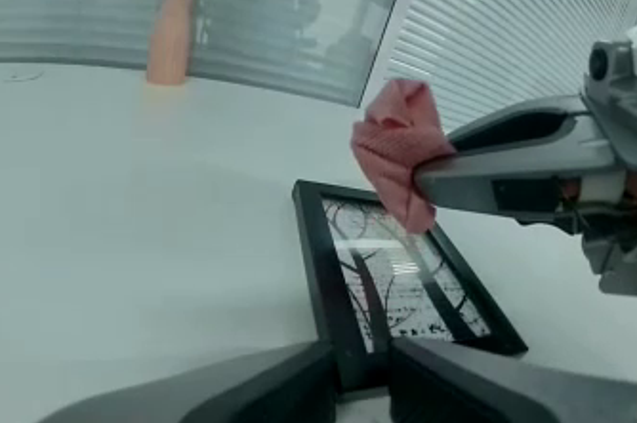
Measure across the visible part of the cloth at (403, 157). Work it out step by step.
Real size ≈ 5.2 cm
Edges: (363, 174), (448, 140)
Size in the image = √((448 − 363)² + (174 − 140)²) = 92 px
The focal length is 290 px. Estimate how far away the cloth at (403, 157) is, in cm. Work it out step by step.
Distance from the camera = focal length × real size ÷ size in the image = 290 × 5.2 ÷ 92 = 16.4 cm
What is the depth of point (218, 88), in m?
0.388
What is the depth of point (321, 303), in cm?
12.6
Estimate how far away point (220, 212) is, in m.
0.172
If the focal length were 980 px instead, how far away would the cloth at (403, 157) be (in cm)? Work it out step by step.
Distance from the camera = focal length × real size ÷ size in the image = 980 × 5.2 ÷ 92 = 55.4 cm
